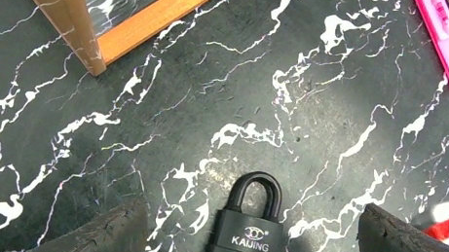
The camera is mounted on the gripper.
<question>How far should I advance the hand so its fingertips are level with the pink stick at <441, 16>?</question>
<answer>Approximately 305 mm.</answer>
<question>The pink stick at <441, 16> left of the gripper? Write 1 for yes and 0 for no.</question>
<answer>0</answer>
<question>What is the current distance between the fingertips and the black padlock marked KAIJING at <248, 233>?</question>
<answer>Approximately 199 mm.</answer>
